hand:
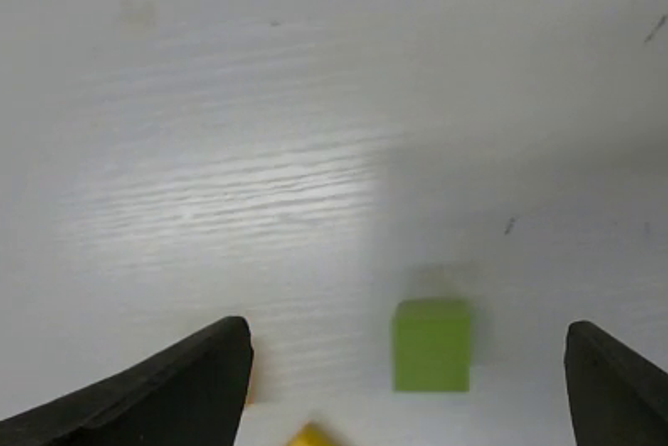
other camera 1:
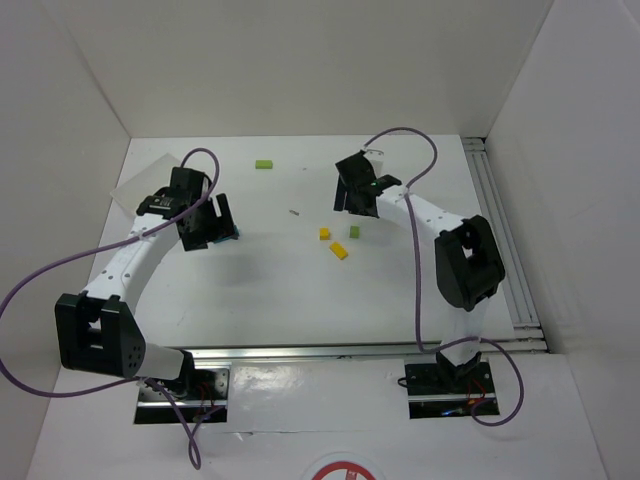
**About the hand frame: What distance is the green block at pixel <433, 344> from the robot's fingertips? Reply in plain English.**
Distance from the fingertips to the green block at pixel <433, 344>: 2.6 inches.

